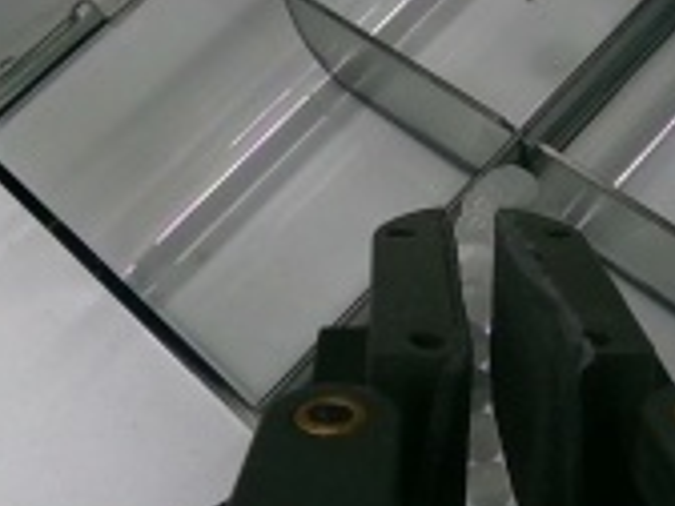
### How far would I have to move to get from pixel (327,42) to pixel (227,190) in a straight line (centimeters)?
3.6 cm

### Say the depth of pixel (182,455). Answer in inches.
6.2 in

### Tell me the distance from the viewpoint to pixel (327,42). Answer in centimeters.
17.1 cm

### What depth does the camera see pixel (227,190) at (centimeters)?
17.8 cm

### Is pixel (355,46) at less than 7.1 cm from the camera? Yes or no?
no

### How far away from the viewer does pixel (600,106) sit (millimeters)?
160 mm

